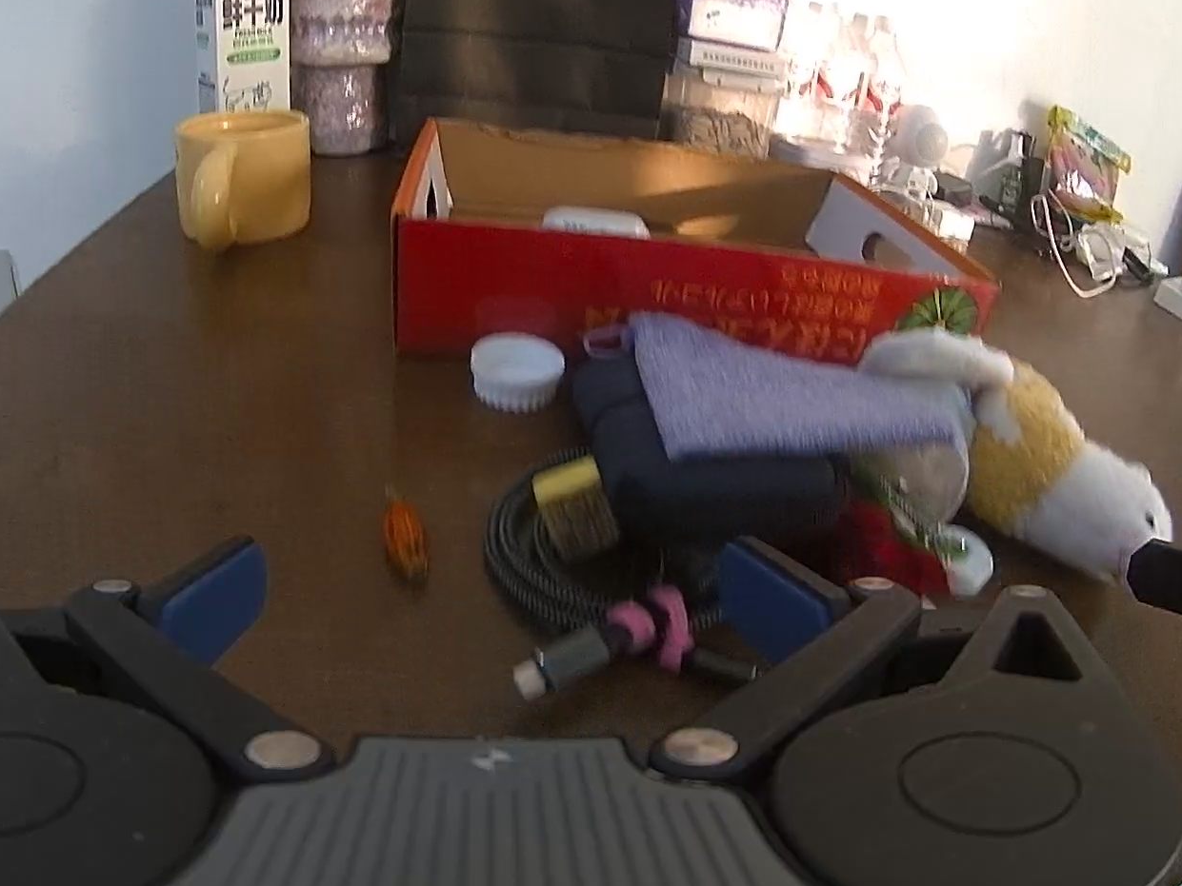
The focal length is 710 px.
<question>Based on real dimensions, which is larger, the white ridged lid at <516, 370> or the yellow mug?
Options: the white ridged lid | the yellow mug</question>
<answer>the yellow mug</answer>
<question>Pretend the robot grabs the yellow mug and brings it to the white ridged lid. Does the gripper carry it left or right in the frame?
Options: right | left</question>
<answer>right</answer>
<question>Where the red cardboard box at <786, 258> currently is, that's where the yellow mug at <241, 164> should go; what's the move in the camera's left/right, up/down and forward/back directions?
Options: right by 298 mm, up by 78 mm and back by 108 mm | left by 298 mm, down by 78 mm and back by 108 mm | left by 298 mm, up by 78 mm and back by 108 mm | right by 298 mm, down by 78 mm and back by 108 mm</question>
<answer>right by 298 mm, down by 78 mm and back by 108 mm</answer>
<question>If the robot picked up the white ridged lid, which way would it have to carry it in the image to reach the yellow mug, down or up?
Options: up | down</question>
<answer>up</answer>
